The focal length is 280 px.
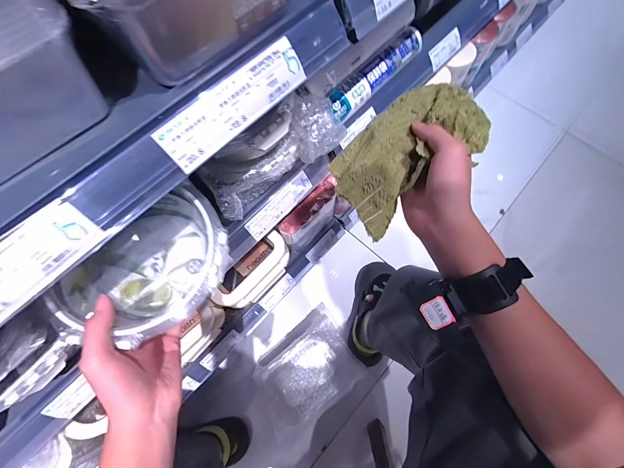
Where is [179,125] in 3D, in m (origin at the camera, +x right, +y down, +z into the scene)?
(-0.105, -0.086, 0.218)

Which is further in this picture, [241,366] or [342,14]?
[241,366]

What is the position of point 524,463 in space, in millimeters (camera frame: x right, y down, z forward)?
(205, 221, 266)

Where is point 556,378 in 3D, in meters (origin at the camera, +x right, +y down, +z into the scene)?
(0.200, 0.118, 0.226)

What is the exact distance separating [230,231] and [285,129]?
180 mm

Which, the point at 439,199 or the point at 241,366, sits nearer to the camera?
the point at 439,199

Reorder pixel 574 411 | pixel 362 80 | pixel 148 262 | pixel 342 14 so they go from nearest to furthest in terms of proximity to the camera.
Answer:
1. pixel 574 411
2. pixel 342 14
3. pixel 148 262
4. pixel 362 80

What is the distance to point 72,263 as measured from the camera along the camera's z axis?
0.677 feet

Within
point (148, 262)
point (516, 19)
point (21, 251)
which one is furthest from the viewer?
point (516, 19)

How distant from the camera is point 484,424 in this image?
29.0 centimetres

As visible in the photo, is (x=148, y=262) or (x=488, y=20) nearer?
(x=148, y=262)

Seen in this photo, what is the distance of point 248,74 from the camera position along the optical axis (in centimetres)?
23.5

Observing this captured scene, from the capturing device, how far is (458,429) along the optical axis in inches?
12.30

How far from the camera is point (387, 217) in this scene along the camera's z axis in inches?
12.06

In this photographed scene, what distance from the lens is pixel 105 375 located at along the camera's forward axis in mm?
227

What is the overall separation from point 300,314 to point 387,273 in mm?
273

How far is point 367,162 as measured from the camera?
0.968 ft

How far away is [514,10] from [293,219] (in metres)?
0.76

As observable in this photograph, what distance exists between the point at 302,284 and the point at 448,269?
589mm

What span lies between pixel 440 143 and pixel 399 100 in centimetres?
8.2

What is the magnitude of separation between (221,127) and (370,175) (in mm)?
156

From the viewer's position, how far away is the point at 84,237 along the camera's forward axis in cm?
20.5

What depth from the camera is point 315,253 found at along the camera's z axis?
67.7 centimetres
